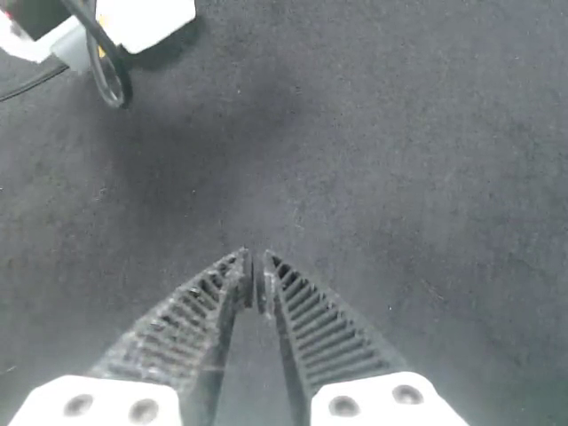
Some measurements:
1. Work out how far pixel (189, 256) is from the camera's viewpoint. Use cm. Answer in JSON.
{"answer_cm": 22.1}
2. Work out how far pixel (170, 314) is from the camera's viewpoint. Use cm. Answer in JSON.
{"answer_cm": 9.9}
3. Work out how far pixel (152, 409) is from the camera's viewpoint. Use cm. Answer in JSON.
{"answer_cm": 7.5}
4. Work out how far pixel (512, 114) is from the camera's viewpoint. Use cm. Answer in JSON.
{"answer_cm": 24.6}
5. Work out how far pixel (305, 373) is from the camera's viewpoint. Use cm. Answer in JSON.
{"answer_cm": 8.5}
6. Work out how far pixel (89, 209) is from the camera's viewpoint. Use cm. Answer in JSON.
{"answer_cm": 22.3}
